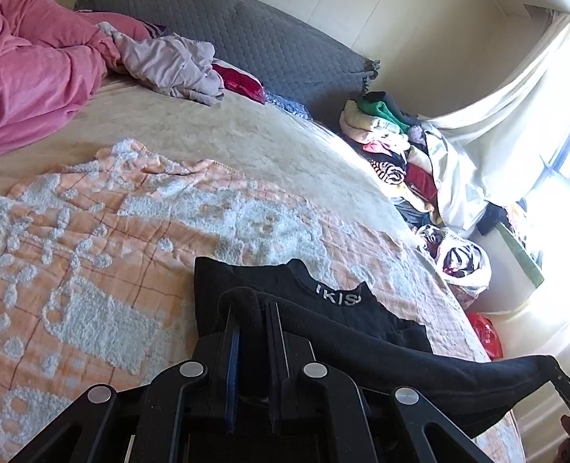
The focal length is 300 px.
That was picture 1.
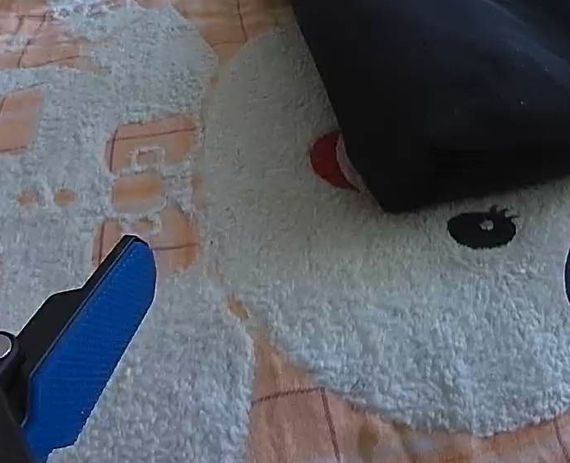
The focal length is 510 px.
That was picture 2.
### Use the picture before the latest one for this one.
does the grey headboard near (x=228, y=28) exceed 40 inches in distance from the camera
yep

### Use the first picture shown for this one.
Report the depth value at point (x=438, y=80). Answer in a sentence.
It's about 84.2 inches away.

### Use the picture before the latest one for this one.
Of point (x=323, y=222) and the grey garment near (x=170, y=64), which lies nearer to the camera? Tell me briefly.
Closer: point (x=323, y=222)

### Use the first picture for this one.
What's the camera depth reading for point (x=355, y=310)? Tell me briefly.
17.1 inches, roughly.

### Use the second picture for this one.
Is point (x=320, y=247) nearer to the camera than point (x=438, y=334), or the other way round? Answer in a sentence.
The closer one is point (x=438, y=334).

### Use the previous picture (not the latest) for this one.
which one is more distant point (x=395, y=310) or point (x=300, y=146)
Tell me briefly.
Probably point (x=300, y=146).

